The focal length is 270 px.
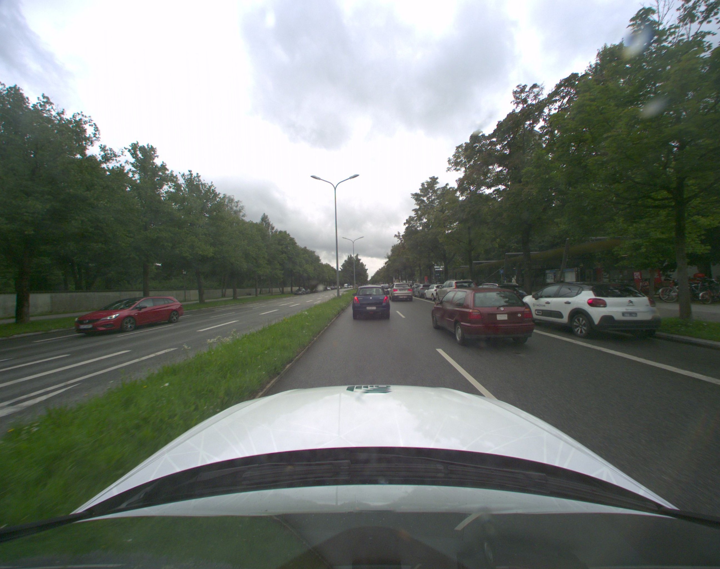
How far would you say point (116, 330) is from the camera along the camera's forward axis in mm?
11236

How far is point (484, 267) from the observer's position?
42057mm

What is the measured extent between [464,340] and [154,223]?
2603 centimetres

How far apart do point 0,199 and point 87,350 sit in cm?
961

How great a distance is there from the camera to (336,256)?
22.2 m

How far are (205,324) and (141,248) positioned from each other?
38.7 ft

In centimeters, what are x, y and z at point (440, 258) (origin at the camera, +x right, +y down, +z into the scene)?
(822, -262, 2935)

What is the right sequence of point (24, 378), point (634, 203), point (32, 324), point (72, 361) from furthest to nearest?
point (32, 324) > point (634, 203) > point (72, 361) > point (24, 378)

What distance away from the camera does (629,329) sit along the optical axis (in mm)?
7189

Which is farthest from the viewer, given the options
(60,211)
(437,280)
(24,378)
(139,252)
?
(437,280)

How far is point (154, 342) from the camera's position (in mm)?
8456

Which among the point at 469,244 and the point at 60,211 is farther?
the point at 469,244

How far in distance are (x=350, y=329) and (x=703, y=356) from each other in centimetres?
819

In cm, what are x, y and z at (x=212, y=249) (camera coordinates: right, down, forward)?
(-1445, -311, 2560)

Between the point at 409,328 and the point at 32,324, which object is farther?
the point at 32,324

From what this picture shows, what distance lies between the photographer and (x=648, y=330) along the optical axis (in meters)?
6.85

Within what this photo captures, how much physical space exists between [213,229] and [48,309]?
1580 cm

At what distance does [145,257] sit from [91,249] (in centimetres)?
410

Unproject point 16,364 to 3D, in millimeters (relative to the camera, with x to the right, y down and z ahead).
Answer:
(-8627, 1984, 6671)

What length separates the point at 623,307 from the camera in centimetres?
668

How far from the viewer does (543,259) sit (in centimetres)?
3001

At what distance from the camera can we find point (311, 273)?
67930 millimetres

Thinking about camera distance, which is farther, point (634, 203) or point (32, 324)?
point (32, 324)
